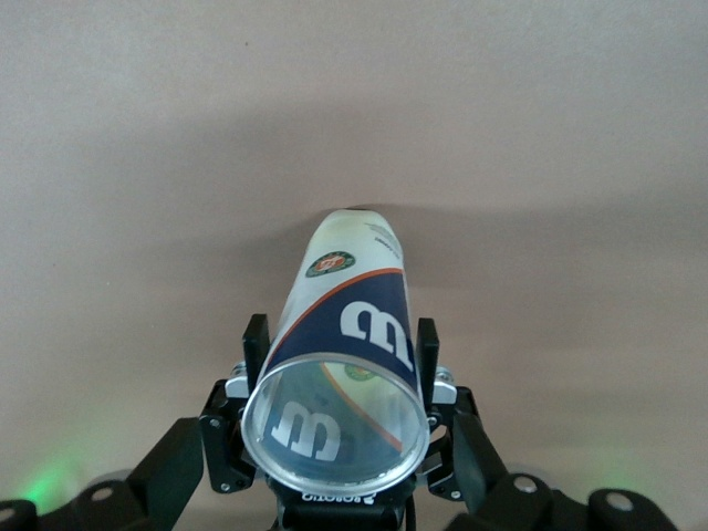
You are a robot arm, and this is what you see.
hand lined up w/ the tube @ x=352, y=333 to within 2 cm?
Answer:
no
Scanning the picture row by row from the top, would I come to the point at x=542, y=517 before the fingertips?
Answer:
no
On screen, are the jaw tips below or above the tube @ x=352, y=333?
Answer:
below
